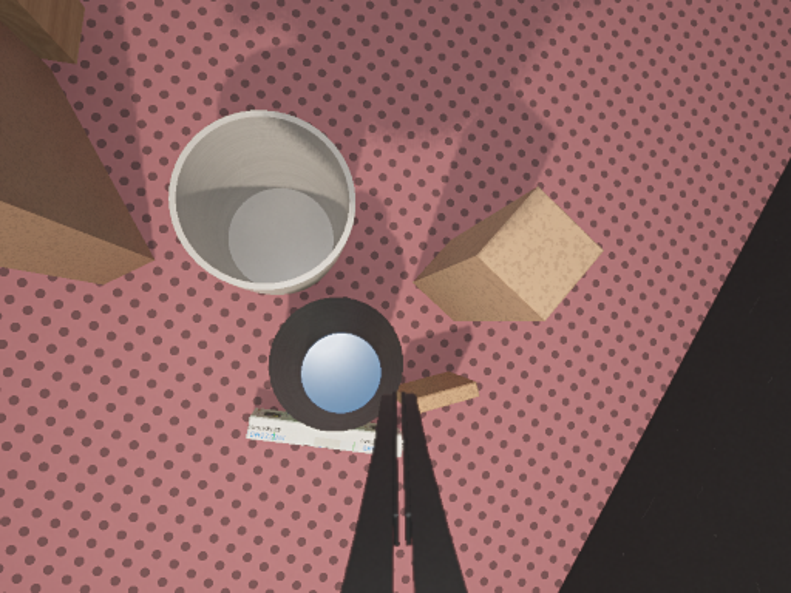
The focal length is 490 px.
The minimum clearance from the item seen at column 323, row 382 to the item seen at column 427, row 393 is 0.015 metres.
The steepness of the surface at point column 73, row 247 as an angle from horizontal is 90°.
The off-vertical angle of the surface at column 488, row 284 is 0°.
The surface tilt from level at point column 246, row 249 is 0°.
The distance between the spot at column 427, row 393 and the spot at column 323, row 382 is 0.102 metres.
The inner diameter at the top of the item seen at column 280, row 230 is 0.073 metres.
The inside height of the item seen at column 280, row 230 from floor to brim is 0.103 metres.
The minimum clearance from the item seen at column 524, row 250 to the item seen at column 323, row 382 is 0.039 metres.
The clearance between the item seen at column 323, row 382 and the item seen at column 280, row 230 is 0.009 metres.
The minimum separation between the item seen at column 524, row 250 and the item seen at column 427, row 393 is 0.034 metres.
